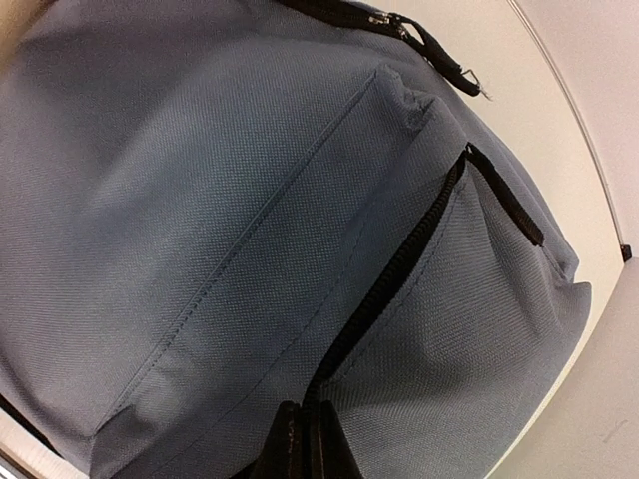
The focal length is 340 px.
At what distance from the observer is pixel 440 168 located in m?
0.104

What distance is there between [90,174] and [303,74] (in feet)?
0.329

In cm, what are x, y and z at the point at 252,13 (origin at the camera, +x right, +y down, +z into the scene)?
(-3.3, -12.4, 15.8)

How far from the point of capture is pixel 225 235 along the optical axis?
12.9cm

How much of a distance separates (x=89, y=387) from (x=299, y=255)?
0.113 meters

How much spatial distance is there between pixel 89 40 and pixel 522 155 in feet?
1.238

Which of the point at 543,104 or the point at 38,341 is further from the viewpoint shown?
the point at 543,104

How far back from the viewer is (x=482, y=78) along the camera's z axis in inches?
11.20

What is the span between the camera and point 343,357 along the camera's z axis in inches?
3.94

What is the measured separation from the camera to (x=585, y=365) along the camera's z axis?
38.6 cm

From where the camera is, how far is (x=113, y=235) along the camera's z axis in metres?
0.124

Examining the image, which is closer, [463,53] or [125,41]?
[125,41]

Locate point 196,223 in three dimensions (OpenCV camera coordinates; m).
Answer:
(-0.045, -0.007, 0.128)

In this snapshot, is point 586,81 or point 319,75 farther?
point 586,81

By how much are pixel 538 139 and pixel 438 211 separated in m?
0.320

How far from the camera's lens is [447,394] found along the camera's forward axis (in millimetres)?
106

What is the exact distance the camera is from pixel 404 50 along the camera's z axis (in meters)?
0.147
